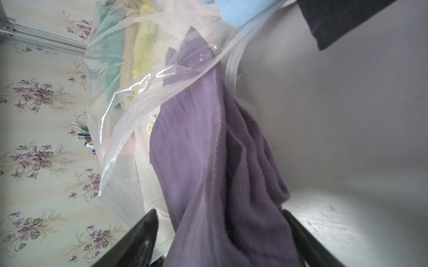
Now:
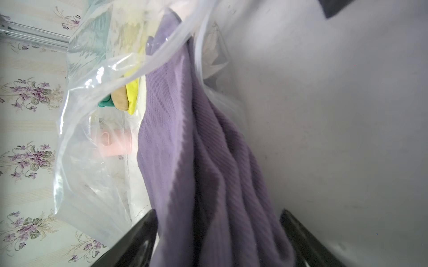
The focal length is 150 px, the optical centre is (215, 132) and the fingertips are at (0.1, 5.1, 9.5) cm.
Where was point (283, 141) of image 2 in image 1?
[289, 134]
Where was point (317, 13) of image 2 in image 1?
[313, 45]
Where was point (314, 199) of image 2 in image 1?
[312, 176]
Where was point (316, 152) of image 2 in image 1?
[314, 142]
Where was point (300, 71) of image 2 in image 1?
[301, 83]
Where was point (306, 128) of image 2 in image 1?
[307, 124]
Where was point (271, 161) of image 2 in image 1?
[278, 151]
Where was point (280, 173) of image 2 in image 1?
[286, 159]
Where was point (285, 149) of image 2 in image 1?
[290, 140]
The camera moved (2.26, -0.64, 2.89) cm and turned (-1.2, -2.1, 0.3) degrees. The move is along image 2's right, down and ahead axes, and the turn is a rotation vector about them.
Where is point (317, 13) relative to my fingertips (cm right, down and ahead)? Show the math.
Match in image 1: (313, 45)
Lens distortion: small
Corrected for the turn = (313, 45) rotated by (1.2, 2.1, -0.3) degrees = (322, 38)
Disparity in y = 38 - 13 = 25 px
Pixels from centre = 38 - 132 = -94 px
Depth = (focal length · move down - pixels from centre · move ahead) / disparity = (150 · (-0.64) - (-94) · 2.89) / 25 = (-96 - (-271.66)) / 25 = 175.66 / 25 = 7.0 cm
Right of the camera ≈ 4.8 cm
Down from the camera ≈ -5.2 cm
From the fingertips = (right, down, depth) - fingertips = (4.8, -5.2, 7.0) - (0.1, 5.1, 9.5) = (4.7, -10.3, -2.5) cm
Between the fingers? no
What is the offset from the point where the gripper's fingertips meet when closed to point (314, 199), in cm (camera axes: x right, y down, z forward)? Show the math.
Match in image 1: (312, 176)
Lens distortion: small
Corrected for the turn = (312, 176) rotated by (1.2, 2.1, -0.3) degrees = (320, 173)
Disparity in y = 173 - 199 = -26 px
Pixels from centre = 173 - 132 = 41 px
Depth = (focal length · move down - pixels from centre · move ahead) / disparity = (150 · (-0.64) - 41 · 2.89) / (-26) = (-96 - 118.49) / (-26) = -214.49 / (-26) = 8.2 cm
Right of the camera ≈ 5.4 cm
Down from the camera ≈ 3.4 cm
From the fingertips = (right, down, depth) - fingertips = (5.4, 3.4, 8.2) - (0.1, 5.1, 9.5) = (5.3, -1.7, -1.3) cm
Between the fingers? no
